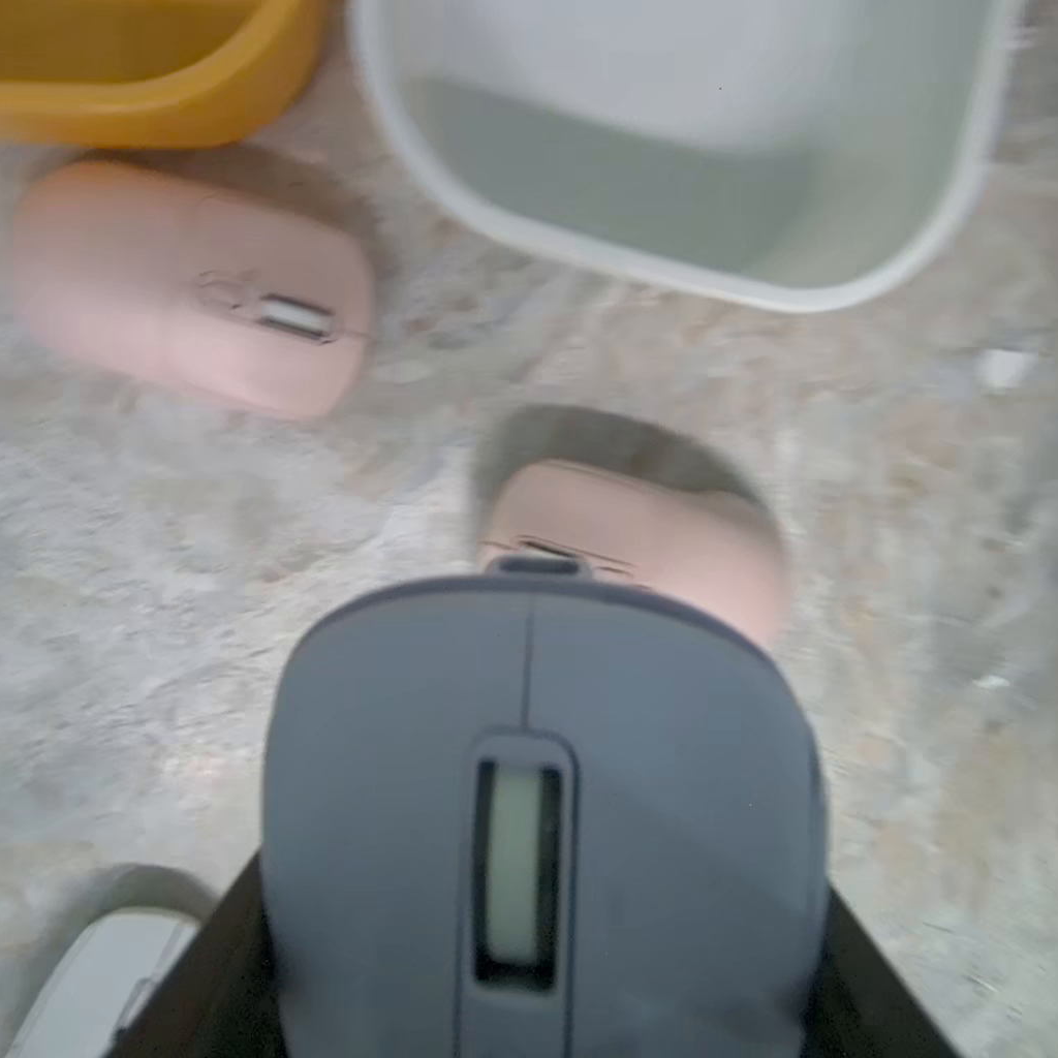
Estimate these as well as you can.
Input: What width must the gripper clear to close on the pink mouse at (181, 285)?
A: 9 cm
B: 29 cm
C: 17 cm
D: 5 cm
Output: D
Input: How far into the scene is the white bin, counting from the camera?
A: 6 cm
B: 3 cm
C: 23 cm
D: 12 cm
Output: C
